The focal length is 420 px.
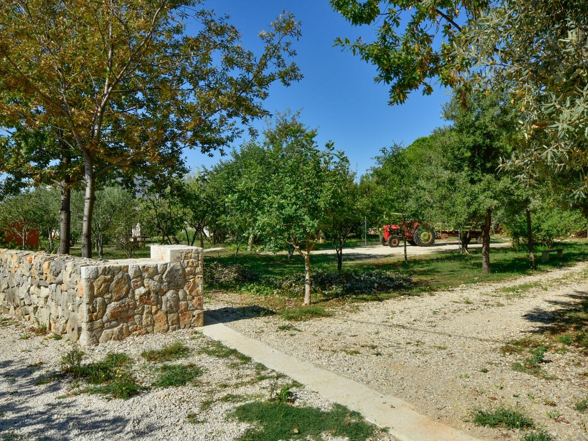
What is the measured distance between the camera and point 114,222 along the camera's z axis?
17.6 metres

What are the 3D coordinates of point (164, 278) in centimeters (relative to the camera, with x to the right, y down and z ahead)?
(-211, 96, 702)

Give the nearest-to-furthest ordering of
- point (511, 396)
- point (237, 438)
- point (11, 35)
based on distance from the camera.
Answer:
point (237, 438)
point (511, 396)
point (11, 35)

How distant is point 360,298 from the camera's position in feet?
33.3

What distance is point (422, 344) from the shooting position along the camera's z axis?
6.32 metres

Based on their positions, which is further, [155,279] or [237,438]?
[155,279]

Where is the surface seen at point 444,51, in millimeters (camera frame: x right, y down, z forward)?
(2122, -2355, 5761)

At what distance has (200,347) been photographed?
6.27 m

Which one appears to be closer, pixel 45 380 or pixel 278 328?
pixel 45 380

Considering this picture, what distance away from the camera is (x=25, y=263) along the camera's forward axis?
7866mm

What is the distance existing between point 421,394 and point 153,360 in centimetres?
355

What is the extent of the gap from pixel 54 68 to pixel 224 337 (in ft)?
22.0

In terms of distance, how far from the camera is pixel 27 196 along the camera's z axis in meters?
18.7

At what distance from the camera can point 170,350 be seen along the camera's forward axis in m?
5.99

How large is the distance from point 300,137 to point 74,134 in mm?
5435

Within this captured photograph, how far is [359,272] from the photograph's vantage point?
12965mm

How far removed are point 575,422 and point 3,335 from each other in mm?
8150

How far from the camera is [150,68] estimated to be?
1050 cm

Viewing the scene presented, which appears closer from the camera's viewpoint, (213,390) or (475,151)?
(213,390)

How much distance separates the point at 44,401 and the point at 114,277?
223cm

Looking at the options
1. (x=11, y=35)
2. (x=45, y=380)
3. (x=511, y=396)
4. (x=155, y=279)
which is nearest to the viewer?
(x=511, y=396)

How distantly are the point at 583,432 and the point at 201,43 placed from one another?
36.4ft

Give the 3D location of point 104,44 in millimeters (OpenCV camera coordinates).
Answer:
(-3967, -3697, 9341)
